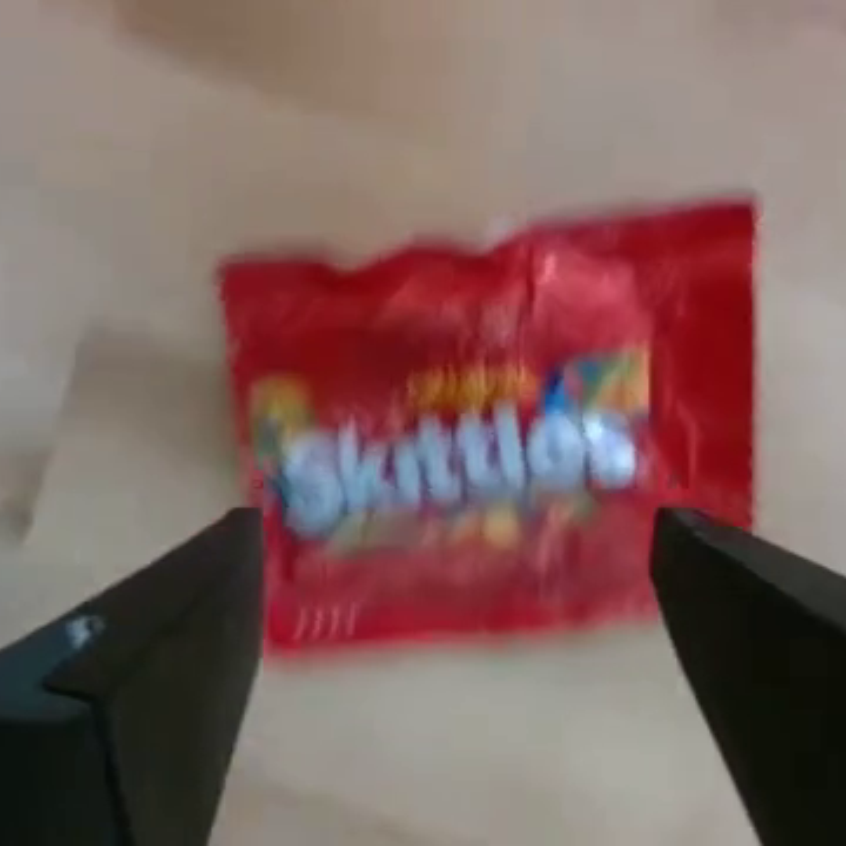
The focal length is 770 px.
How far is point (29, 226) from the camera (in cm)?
13.6
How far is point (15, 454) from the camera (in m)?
0.144
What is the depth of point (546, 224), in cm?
12.7
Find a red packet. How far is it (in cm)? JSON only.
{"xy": [494, 395], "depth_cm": 12.8}
